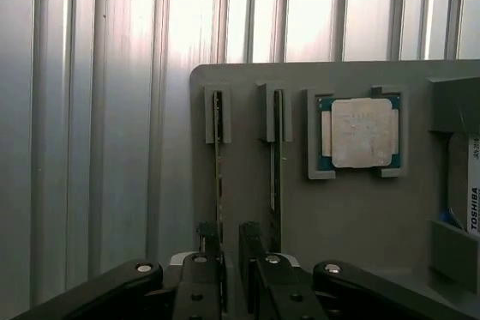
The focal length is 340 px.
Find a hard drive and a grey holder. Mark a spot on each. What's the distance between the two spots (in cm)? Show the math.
Hard drive: at (466, 192), depth ≈ 20.3 cm
Grey holder: at (342, 218), depth ≈ 22.5 cm
Offset across the image ≈ 7.1 cm
Depth offset = 22.5 − 20.3 = 2.2 cm
Straight-line distance = √(offset across the image² + depth offset²) = √(7.1² + 2.2²) = 7.4 cm
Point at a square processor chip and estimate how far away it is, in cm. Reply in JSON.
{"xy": [359, 134], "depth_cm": 21.0}
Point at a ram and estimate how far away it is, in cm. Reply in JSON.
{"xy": [218, 168], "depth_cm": 20.7}
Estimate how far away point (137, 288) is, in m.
0.09
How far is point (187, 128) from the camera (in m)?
0.23
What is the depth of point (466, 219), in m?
0.20
